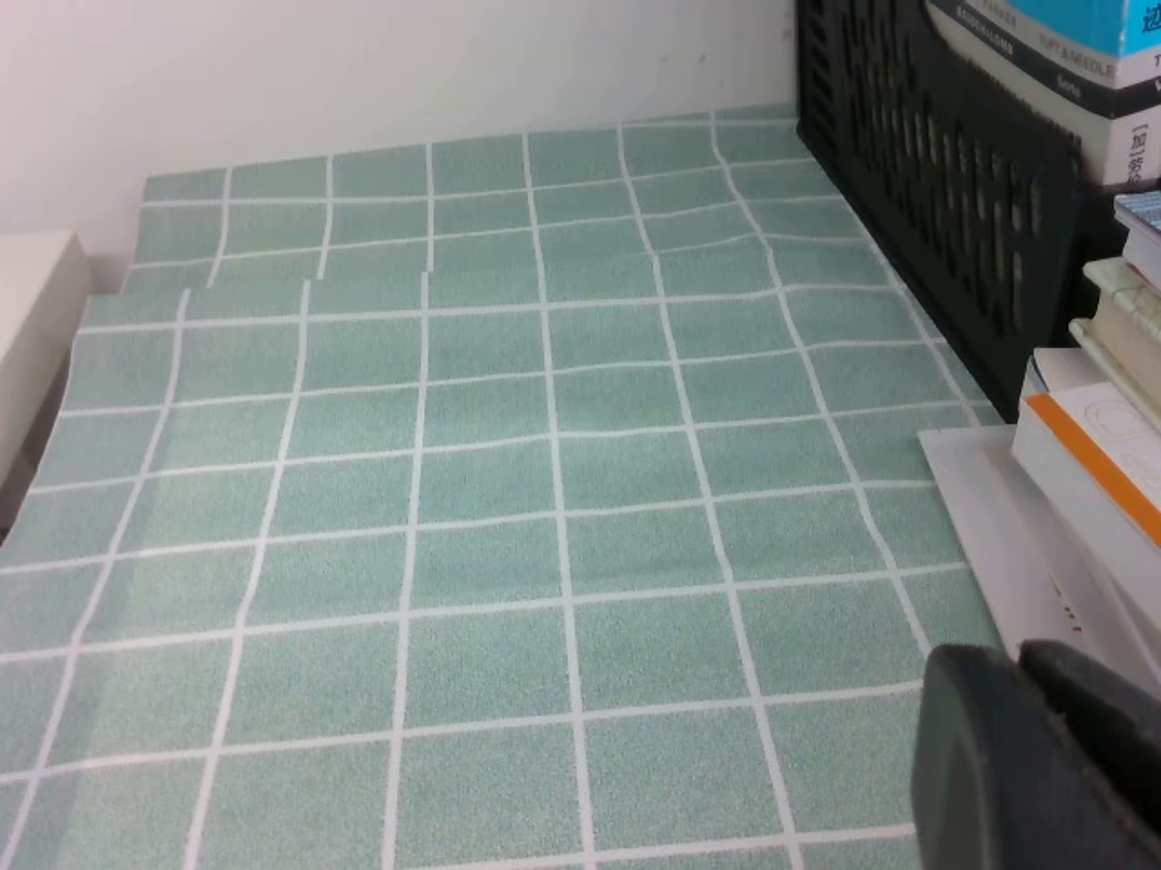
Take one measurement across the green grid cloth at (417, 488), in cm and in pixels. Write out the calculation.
Real span ≈ 30.7 cm
Edge pixels: (32, 489), (932, 487)
Span in the image = √((932 − 32)² + (489 − 487)²) = 900 px
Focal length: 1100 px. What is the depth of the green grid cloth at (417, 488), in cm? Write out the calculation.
Distance = focal length × real span ÷ span in the image = 1100 × 30.7 ÷ 900 = 37.5 cm
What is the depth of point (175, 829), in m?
0.28
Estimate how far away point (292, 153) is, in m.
0.57
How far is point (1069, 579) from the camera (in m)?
0.33
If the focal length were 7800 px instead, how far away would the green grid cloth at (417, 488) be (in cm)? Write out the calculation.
Distance = focal length × real span ÷ span in the image = 7800 × 30.7 ÷ 900 = 266.1 cm
